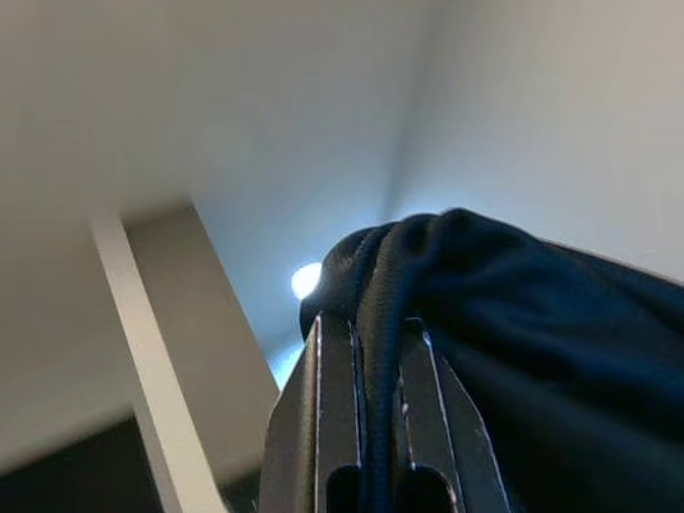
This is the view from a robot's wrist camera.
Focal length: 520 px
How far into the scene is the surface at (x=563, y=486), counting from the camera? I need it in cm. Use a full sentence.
The distance from the camera to the surface at (x=563, y=486) is 9.0 cm.
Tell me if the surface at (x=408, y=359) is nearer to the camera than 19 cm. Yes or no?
Yes
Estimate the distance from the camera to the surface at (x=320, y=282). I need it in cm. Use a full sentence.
From the look of it, the surface at (x=320, y=282) is 10.9 cm from the camera.
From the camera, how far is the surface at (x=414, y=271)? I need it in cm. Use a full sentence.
The surface at (x=414, y=271) is at a depth of 10.0 cm.
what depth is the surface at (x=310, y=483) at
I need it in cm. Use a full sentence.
From the lens, the surface at (x=310, y=483) is about 6.8 cm away.
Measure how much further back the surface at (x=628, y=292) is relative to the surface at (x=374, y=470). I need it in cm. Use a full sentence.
The extra depth of the surface at (x=628, y=292) over the surface at (x=374, y=470) is 4.1 cm.
